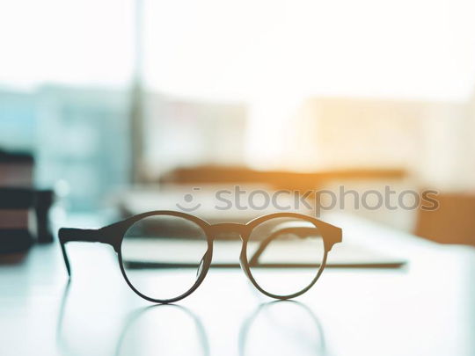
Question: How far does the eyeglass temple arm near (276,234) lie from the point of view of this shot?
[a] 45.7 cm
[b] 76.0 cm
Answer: a

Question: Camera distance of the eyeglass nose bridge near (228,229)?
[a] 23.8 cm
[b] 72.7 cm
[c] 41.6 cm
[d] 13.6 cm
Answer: c

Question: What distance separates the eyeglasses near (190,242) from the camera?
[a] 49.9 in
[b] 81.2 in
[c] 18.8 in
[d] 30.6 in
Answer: c

